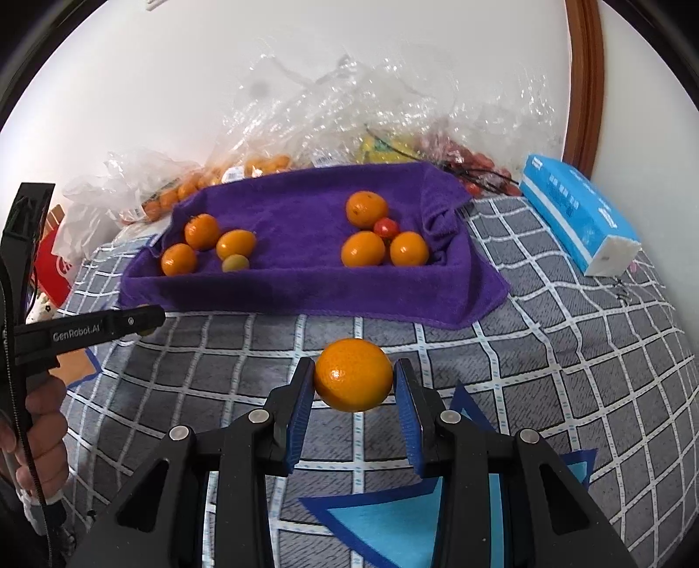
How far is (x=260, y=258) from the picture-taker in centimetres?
25.4

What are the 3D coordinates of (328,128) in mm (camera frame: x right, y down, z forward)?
(-39, -253, 344)

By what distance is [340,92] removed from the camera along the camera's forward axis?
0.320 meters

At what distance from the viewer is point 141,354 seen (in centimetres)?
18.5

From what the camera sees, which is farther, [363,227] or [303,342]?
[363,227]

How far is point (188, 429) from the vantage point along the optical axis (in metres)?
0.066

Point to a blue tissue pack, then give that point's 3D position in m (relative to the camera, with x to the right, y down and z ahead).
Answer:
(577, 219), at (0.219, -0.077, 0.189)

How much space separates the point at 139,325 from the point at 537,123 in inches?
21.53

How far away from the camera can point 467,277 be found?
0.561 ft

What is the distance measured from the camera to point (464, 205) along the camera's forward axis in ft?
0.926

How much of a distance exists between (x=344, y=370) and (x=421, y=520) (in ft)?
0.294

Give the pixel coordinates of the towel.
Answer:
[297, 206]

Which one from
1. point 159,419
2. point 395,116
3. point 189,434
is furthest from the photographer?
point 395,116

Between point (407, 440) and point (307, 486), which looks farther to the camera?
point (307, 486)

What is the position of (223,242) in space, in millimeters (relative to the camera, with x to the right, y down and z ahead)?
(-127, -53, 237)

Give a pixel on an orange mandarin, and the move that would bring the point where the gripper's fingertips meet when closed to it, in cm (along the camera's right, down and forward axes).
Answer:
(353, 376), offset (-0.2, -0.5, -2.4)

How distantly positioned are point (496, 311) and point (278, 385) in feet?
0.535

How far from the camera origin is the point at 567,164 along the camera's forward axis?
229 millimetres

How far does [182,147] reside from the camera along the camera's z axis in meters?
0.414

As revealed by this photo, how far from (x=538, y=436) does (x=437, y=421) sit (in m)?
0.035
